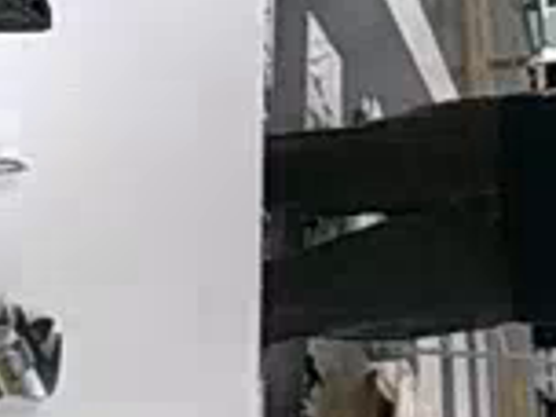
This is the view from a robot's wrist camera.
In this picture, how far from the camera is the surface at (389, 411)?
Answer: 9.8 ft
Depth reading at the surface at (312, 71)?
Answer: 10.5 ft
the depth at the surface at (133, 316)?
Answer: 1.6 ft
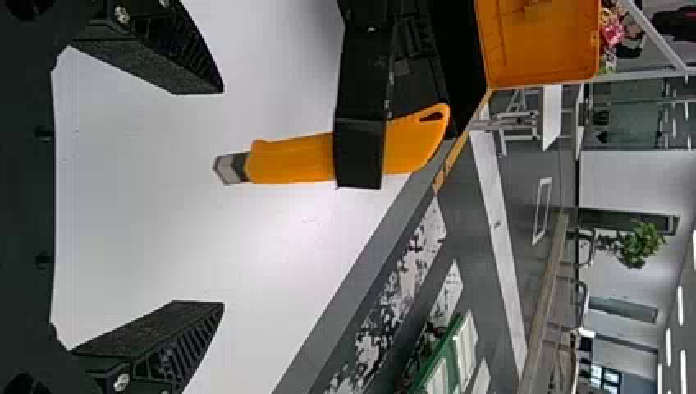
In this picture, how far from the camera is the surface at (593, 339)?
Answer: 36.7 ft
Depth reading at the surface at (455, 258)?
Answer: 10.1 ft
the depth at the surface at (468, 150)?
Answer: 10.4 ft
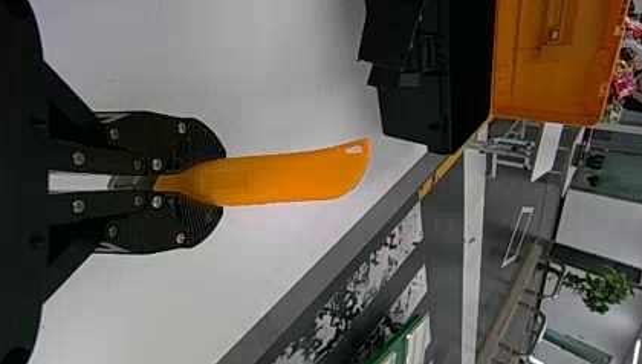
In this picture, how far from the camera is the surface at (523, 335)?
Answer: 26.0 ft
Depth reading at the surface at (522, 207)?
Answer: 18.3 ft
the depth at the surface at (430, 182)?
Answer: 8.9 ft
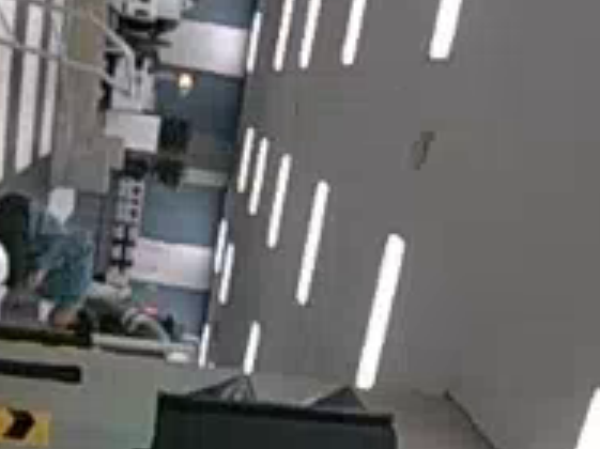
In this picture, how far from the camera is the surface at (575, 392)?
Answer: 8.8 ft
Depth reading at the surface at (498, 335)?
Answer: 10.9 ft
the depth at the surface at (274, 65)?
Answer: 38.3 ft
